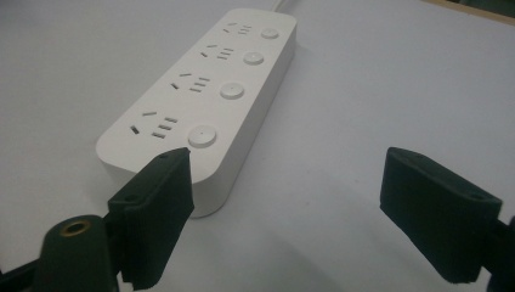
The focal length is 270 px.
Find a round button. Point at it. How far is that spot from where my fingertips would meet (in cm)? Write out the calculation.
Where the fingertips would meet: at (278, 161), depth ≈ 11.2 cm
Round button: at (203, 134), depth ≈ 13.9 cm
Ahead = object depth − fingertip depth = 13.9 − 11.2 = 2.7 cm
Right of the fingertips ≈ -3.7 cm
Down from the fingertips ≈ -1.2 cm
Straight-line distance = √(ahead² + right² + down²) = √(2.7² + (-3.7)² + (-1.2)²) = 4.7 cm
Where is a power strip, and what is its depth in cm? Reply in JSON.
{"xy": [199, 112], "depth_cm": 15.3}
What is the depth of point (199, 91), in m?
0.166
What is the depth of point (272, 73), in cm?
19.0
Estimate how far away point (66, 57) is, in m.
0.244
